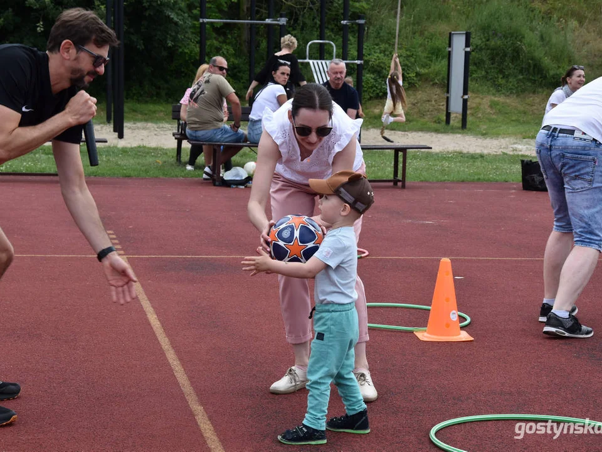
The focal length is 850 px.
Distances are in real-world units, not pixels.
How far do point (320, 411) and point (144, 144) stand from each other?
56.1ft

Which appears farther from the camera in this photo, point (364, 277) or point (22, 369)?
point (364, 277)

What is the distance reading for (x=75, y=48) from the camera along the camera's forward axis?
3.81 meters

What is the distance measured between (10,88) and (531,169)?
11.5 m

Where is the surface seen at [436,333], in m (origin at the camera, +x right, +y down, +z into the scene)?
(0.91, 0.72, 5.69)

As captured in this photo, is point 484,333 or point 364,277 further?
point 364,277

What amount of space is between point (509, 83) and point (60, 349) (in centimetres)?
2961

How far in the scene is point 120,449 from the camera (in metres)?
3.81

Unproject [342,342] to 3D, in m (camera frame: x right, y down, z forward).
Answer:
(0.19, 0.54, 3.92)

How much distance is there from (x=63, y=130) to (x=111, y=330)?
220cm

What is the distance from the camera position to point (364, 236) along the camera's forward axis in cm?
974

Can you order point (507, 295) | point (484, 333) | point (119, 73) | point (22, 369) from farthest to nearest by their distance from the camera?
point (119, 73)
point (507, 295)
point (484, 333)
point (22, 369)

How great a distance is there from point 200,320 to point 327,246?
92.3 inches

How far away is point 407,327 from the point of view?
596cm

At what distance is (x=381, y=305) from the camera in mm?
6475

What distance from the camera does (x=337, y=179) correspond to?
3882 millimetres

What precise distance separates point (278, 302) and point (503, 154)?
15.4 meters

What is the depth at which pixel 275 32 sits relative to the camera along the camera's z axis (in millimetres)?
35972

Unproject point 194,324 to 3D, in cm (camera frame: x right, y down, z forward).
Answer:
(-74, 69, 588)

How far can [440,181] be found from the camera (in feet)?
50.4

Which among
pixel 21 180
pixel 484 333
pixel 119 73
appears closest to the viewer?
pixel 484 333

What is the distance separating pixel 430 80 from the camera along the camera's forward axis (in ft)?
106
